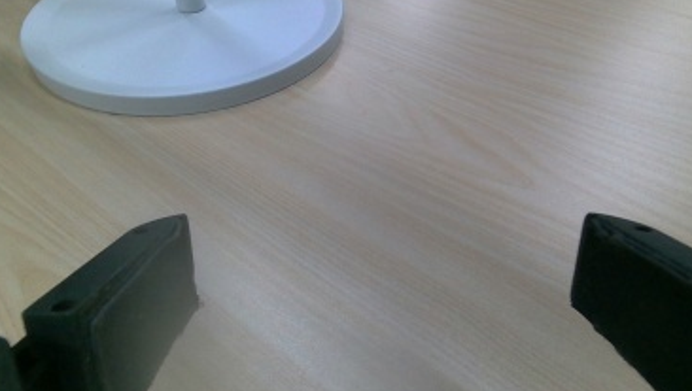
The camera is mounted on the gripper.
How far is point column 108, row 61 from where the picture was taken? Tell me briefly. It's about 9.2 in away.
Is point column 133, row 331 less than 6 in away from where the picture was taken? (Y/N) Y.
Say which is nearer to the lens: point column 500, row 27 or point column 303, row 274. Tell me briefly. I'd say point column 303, row 274.
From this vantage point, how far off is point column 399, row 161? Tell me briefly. That's 7.9 in.
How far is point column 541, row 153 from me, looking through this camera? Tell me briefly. 8.1 in from the camera.
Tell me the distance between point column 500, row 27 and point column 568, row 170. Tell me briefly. I get 5.5 in.
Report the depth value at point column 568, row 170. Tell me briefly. 7.8 in.
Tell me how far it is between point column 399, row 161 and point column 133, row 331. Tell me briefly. It's about 6.0 in.
